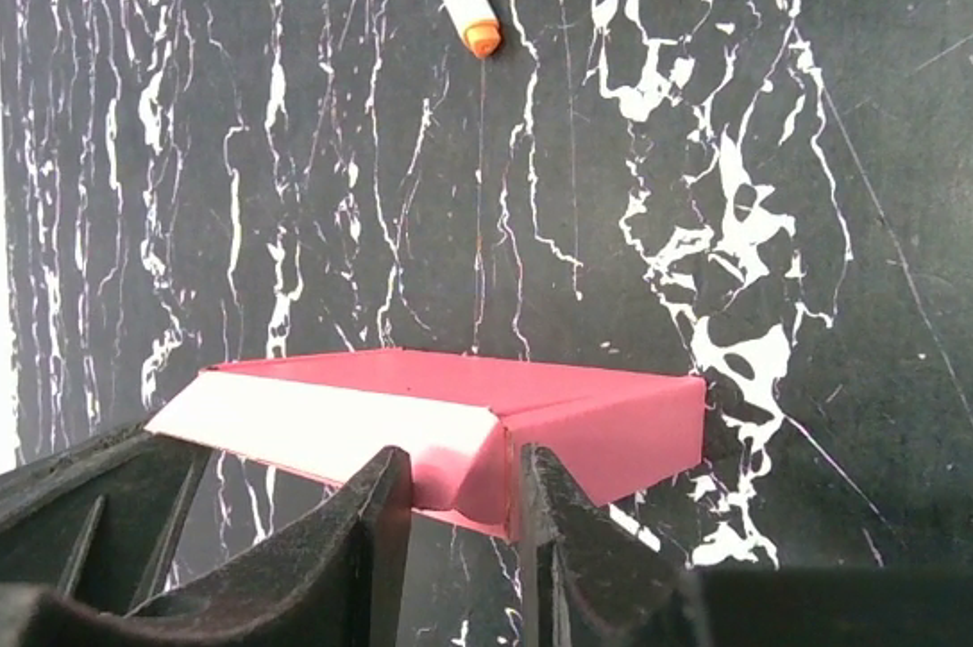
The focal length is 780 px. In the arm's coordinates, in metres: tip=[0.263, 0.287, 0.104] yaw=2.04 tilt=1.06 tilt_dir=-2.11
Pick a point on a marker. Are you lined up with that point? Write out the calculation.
Marker: at (471, 15)
Spot straight below the gripper: (470, 462)
Gap right in the image ≈ -0.073 m
Gap up in the image ≈ 0.129 m
Image right, in the arm's axes = (cos(yaw), sin(yaw)) = (cos(2.04), sin(2.04)) = (-0.452, 0.892)
Image up, in the arm's axes = (-sin(yaw), cos(yaw)) = (-0.892, -0.452)
Move = gap right · image right + gap up · image up = -0.073 · (-0.452, 0.892) + 0.129 · (-0.892, -0.452) = (-0.082, -0.123) m
Goal = tip + move = (0.263, 0.287) + (-0.082, -0.123) = (0.181, 0.164) m
Length of the move = √((-0.082)² + (-0.123)²) = 0.148 m
Lined up (within 0.02 m)? 0.148 ≥ 0.02, so no
